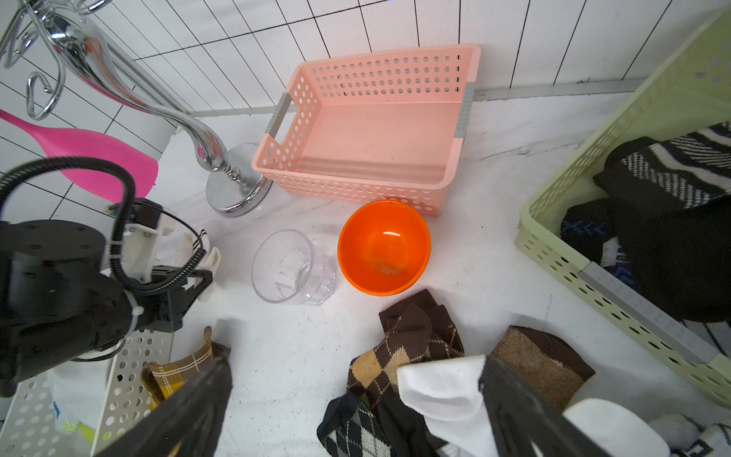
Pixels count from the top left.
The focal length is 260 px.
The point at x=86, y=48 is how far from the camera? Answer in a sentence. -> The point at x=86, y=48 has a depth from the camera of 11.1 inches.
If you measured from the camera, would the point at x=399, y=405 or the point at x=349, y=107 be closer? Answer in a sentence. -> Of the point at x=399, y=405 and the point at x=349, y=107, nearest the camera position is the point at x=399, y=405.
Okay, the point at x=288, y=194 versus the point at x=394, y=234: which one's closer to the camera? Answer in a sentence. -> Between the point at x=288, y=194 and the point at x=394, y=234, the one closer to the camera is the point at x=394, y=234.
